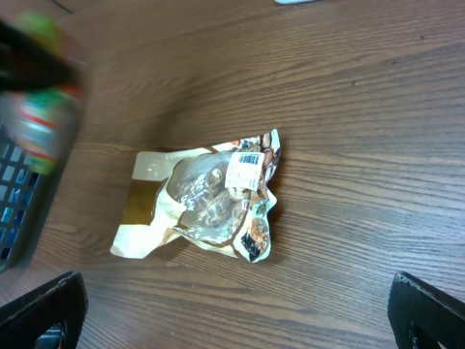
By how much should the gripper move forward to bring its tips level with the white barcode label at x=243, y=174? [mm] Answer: about 251 millimeters
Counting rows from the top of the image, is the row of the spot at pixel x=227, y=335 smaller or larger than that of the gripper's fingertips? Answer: larger
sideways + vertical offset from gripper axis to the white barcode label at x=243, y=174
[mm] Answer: 8 millimeters to the right; 78 millimeters down
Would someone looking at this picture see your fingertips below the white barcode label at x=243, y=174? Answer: yes
